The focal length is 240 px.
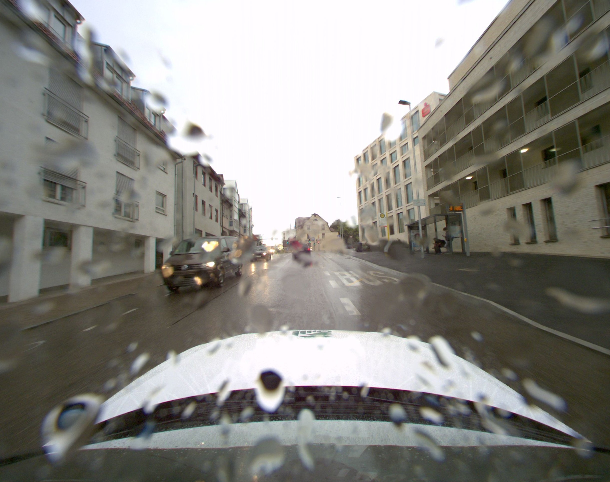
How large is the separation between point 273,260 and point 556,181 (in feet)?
57.6

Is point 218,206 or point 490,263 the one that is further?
point 218,206

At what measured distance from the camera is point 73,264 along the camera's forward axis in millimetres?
11002

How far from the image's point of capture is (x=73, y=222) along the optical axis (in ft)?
30.7

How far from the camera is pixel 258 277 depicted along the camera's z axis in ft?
33.8

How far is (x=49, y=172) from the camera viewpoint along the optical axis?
8584 mm

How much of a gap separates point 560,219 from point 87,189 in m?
21.1

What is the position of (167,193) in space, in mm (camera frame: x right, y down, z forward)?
(-8997, -3079, 15983)

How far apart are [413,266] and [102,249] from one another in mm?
15649

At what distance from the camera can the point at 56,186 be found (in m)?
8.88

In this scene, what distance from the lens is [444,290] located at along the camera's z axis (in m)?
6.99

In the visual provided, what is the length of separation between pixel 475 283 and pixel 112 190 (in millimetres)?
14944

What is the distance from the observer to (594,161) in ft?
36.9

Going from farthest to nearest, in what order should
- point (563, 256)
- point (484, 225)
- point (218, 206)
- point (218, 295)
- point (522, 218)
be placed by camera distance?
point (218, 206) > point (484, 225) > point (522, 218) > point (563, 256) > point (218, 295)

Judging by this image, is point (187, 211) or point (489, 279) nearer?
point (489, 279)

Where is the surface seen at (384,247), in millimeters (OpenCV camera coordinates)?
(9616, 790, 29329)

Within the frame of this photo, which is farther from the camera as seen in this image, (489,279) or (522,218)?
(522,218)

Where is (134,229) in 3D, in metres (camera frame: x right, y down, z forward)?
(-8.85, -0.59, 12.76)

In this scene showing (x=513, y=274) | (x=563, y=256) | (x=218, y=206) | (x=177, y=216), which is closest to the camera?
(x=513, y=274)

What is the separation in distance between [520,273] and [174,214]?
18.7 meters

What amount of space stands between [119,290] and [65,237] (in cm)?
478

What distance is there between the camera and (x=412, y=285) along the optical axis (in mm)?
8067

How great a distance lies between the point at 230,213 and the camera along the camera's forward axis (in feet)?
102
